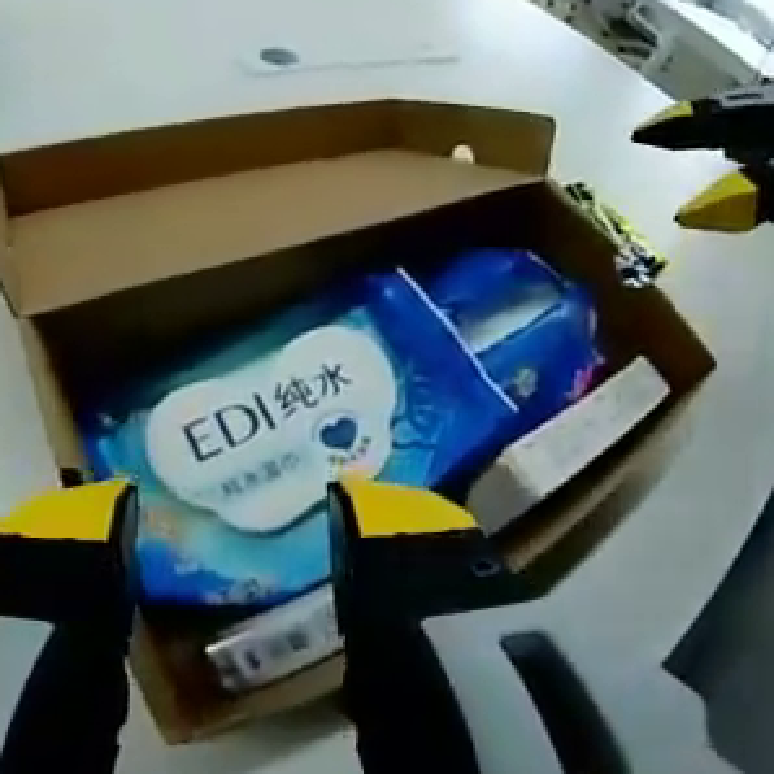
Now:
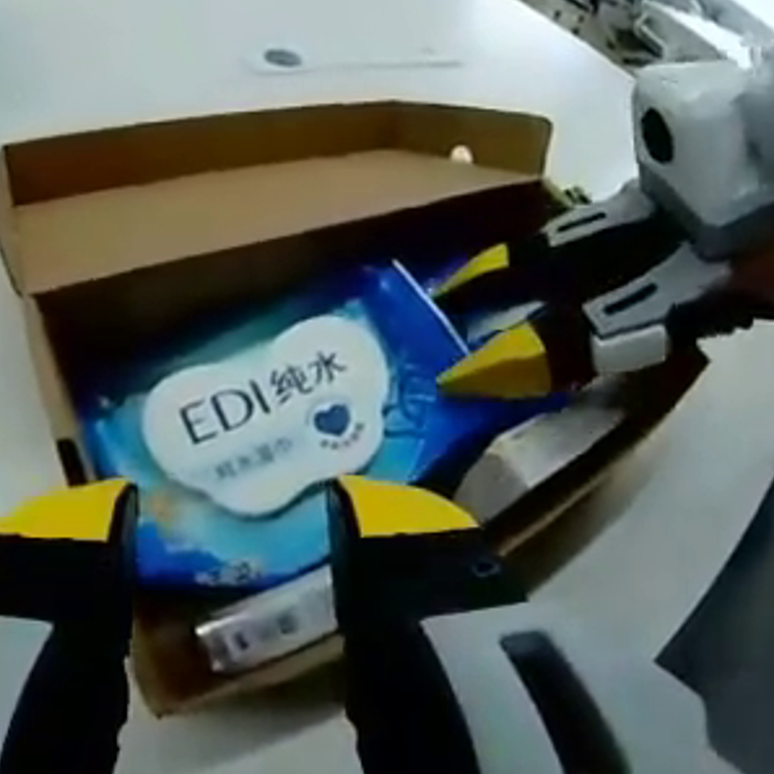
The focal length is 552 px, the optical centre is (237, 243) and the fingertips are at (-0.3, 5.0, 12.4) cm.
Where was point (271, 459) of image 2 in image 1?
[278, 474]
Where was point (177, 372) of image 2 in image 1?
[180, 388]
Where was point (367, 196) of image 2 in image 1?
[369, 200]
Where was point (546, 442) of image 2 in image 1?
[556, 451]
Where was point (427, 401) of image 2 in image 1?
[435, 412]
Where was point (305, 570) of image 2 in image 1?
[314, 585]
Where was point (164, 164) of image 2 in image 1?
[160, 171]
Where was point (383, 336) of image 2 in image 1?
[389, 346]
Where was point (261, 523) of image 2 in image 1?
[268, 539]
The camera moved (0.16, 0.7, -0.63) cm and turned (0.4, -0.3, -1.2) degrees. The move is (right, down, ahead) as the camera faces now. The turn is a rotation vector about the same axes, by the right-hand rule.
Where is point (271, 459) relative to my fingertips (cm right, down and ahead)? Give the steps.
Same point in image 1: (278, 474)
Lens distortion: too large to triangulate
Depth by eye ≈ 21.4 cm
Right of the camera ≈ 1.4 cm
Down from the camera ≈ 8.8 cm
Offset = (right, down, depth) − fingertips = (1.4, 8.8, 21.4) − (-0.3, 5.0, 12.4) = (1.7, 3.8, 9.0) cm
Would the fingertips close on that exact spot? no
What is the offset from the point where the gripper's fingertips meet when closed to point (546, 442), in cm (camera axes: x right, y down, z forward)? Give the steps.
Same point in image 1: (556, 451)
Lens distortion: too large to triangulate
Depth by eye ≈ 19.8 cm
Right of the camera ≈ 13.3 cm
Down from the camera ≈ 8.5 cm
Offset = (right, down, depth) − fingertips = (13.3, 8.5, 19.8) − (-0.3, 5.0, 12.4) = (13.6, 3.5, 7.4) cm
Would the fingertips close on that exact spot? no
